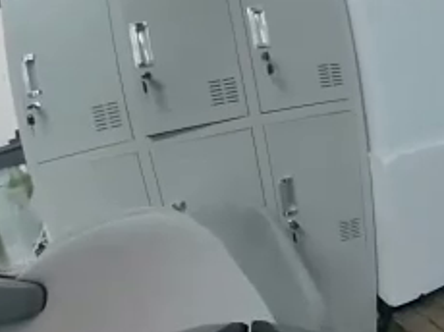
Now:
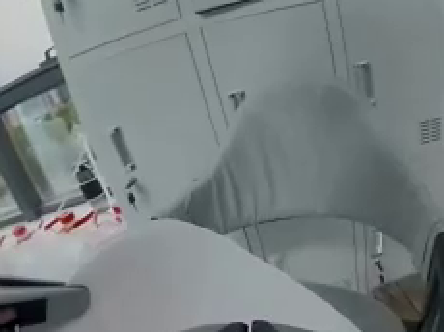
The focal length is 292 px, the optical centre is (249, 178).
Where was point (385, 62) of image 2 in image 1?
[306, 176]
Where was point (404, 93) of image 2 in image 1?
[323, 201]
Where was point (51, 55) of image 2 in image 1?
[19, 135]
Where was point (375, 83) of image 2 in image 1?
[297, 194]
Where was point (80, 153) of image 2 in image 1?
[39, 230]
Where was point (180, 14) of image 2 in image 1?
[133, 136]
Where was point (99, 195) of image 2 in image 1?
hidden
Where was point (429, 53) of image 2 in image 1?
[345, 165]
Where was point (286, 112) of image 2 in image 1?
[215, 226]
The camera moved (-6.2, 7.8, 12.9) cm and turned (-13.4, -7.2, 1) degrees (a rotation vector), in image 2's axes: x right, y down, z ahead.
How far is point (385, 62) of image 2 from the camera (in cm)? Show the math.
Same point in image 1: (306, 176)
Lens distortion: too large to triangulate
Estimated depth ≈ 61.2 cm
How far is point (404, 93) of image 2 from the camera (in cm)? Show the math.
Same point in image 1: (323, 201)
Lens distortion: too large to triangulate
Estimated depth ≈ 64.2 cm
